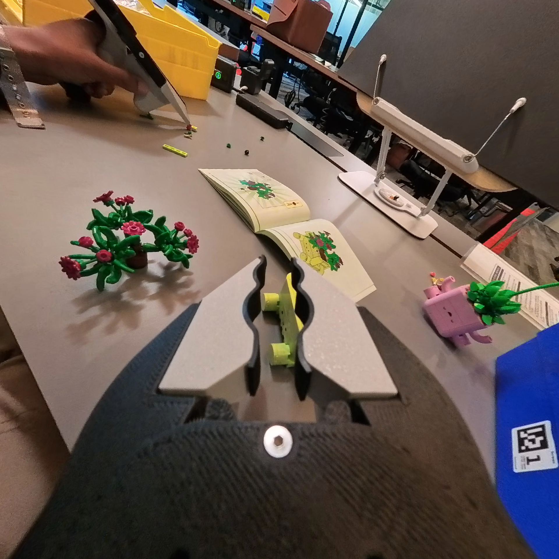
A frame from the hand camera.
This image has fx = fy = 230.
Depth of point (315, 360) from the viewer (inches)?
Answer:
2.8 in
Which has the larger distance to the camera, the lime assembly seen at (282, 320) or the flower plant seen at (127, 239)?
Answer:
the lime assembly
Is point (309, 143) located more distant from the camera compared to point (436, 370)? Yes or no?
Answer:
yes
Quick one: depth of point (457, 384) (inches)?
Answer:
9.4 in
